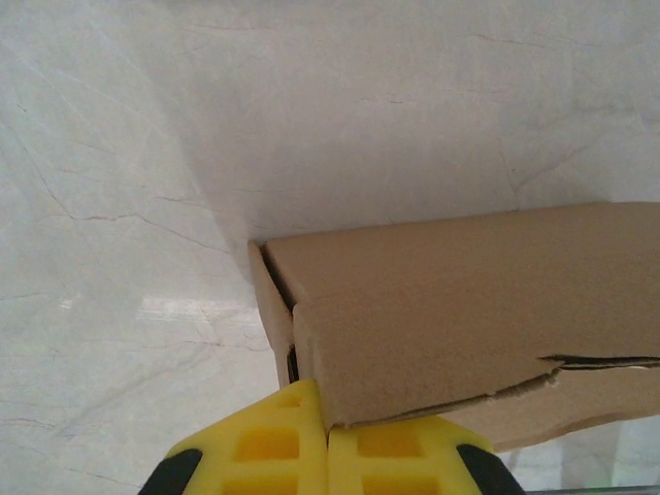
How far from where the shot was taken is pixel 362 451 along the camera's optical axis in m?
0.071

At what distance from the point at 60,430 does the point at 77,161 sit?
0.185 m

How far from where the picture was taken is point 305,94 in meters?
0.239

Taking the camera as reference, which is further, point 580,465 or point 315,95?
point 580,465

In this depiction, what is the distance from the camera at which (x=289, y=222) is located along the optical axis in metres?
0.263

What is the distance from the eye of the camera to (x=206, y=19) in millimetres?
215

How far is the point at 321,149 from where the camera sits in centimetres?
25.2

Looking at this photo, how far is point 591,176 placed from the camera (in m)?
0.305

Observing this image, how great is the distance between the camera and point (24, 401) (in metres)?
0.261

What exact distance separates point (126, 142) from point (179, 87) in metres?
0.043

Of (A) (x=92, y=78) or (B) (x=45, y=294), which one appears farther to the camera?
(B) (x=45, y=294)

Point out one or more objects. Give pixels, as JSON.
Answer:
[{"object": "box", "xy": [464, 309]}]

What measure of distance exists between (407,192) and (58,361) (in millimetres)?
254

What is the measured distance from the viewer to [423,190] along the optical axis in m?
0.277

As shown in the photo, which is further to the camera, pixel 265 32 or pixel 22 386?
pixel 22 386

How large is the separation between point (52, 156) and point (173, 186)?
2.54 inches

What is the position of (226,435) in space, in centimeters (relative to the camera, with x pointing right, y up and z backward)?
(-1.6, -3.1, -6.6)

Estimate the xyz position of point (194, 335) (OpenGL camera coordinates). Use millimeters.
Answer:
(-88, -59, -273)
